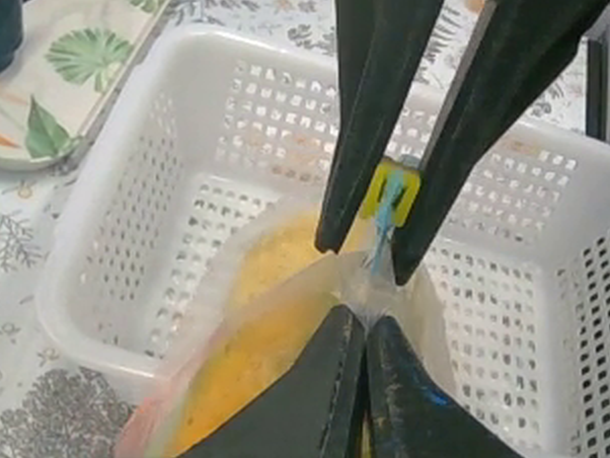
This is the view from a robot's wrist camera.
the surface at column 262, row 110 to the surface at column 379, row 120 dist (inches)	17.2
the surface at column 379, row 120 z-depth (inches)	5.5
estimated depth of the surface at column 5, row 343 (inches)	18.4
